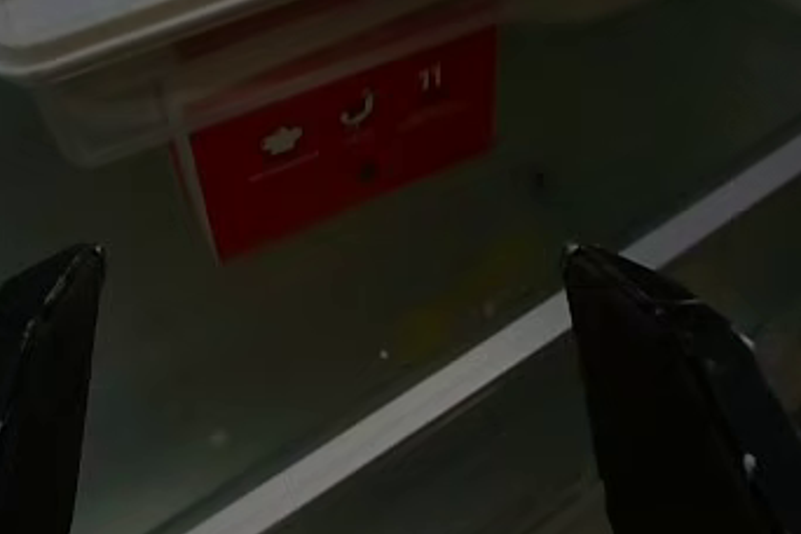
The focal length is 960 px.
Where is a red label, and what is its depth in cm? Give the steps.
Location: (352, 139)
Edge pixels: (202, 199), (494, 85)
Size in the image = sqrt((494 - 202)**2 + (199 - 85)**2) = 313 px
Real size ~ 10.9 cm
Distance from the camera = focal length * real size / size in the image = 960 * 10.9 / 313 = 33.4 cm
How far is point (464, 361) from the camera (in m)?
0.294
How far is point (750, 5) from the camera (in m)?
0.429
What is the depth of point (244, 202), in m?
0.309
